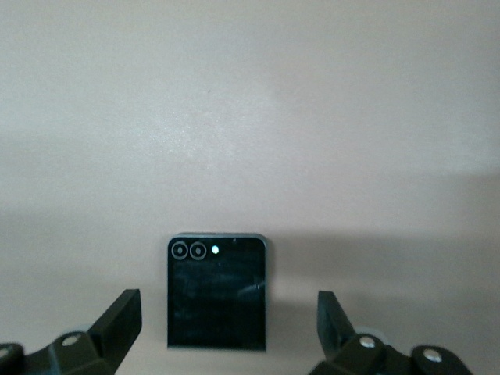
<question>Are the gripper fingertips closer than 0.11 metres to the black phone at (216, 294)?</question>
<answer>yes</answer>
